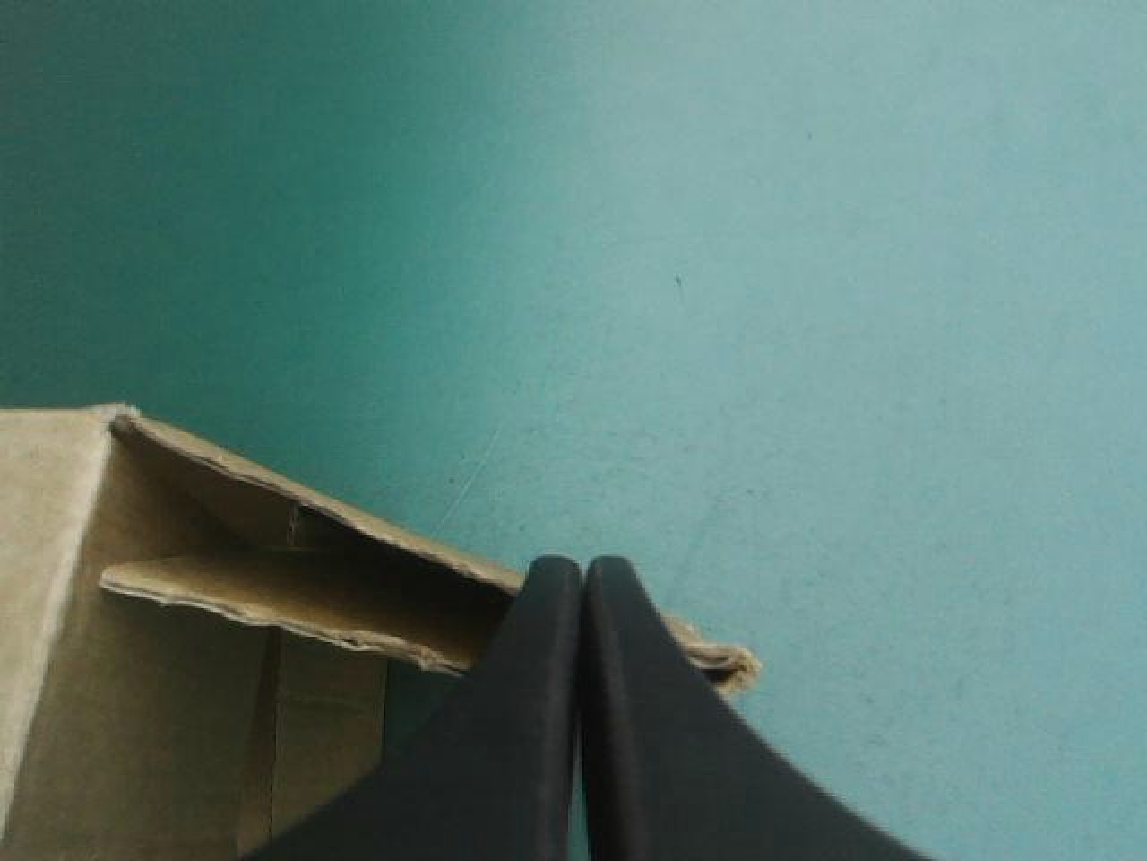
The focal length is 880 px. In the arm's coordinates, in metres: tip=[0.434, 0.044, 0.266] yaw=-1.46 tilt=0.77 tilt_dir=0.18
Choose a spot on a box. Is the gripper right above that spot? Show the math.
Box: at (181, 594)
Spot straight below the gripper: (602, 707)
Offset right in the picture ~ -0.058 m
Offset up in the picture ~ 0.003 m
Picture right, in the arm's axes = (cos(yaw), sin(yaw)) = (cos(-1.46), sin(-1.46)) = (0.111, -0.994)
Picture up, in the arm's axes = (-sin(yaw), cos(yaw)) = (0.994, 0.111)
Move = offset right * picture right + offset up * picture up = -0.058 * (0.111, -0.994) + 0.003 * (0.994, 0.111) = (-0.003, 0.058) m
New position = tip + move = (0.434, 0.044) + (-0.003, 0.058) = (0.431, 0.102) m
Length of the move = sqrt((-0.003)**2 + 0.058**2) = 0.058 m
Lined up (within 0.02 m)? 0.058 >= 0.02, so no
